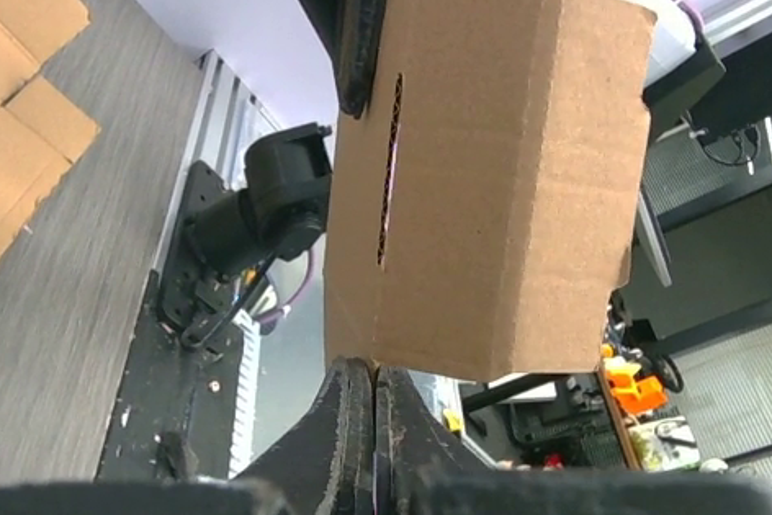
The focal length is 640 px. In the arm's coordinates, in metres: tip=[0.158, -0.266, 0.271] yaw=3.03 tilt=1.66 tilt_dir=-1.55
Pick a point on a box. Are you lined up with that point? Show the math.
Box: pixel (488, 172)
Spot straight below the gripper: (371, 369)
Gap right in the image ≈ -0.028 m (measured parallel to the ground, though from here the point appears right of the landing spot)
Gap up in the image ≈ 0.004 m
Image right, in the arm's axes = (cos(yaw), sin(yaw)) = (cos(3.03), sin(3.03)) = (-0.994, 0.111)
Image up, in the arm's axes = (-sin(yaw), cos(yaw)) = (-0.111, -0.994)
Move = gap right × image right + gap up × image up = -0.028 × (-0.994, 0.111) + 0.004 × (-0.111, -0.994) = (0.027, -0.007) m
Target = tip + move = (0.158, -0.266) + (0.027, -0.007) = (0.185, -0.273) m
Distance to move = √(0.027² + (-0.007)²) = 0.028 m
Lined up (within 0.02 m)? 0.028 ≥ 0.02, so no
